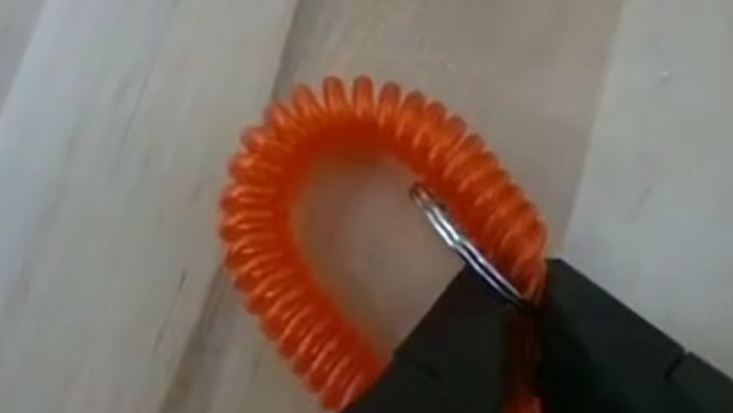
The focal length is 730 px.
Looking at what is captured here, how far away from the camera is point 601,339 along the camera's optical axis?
7.7 cm

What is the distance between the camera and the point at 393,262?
0.104 metres

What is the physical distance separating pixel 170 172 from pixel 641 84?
0.070 metres

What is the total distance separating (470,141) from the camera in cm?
9.8

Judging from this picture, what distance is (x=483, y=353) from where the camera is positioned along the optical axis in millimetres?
75

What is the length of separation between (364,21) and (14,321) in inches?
2.51

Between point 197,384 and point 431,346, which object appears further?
point 197,384

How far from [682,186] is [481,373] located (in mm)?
53

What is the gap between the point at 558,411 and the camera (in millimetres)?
86

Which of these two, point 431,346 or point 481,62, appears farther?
point 481,62

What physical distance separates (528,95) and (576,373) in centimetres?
4.5

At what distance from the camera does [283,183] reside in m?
0.102

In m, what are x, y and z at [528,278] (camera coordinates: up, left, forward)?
(-0.010, -0.022, 0.096)

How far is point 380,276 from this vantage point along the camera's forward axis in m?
0.104

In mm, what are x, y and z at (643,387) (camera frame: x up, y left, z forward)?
(-17, -26, 66)

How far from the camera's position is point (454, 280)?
9.8 centimetres

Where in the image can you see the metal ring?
(454, 233)

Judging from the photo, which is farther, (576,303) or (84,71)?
(84,71)
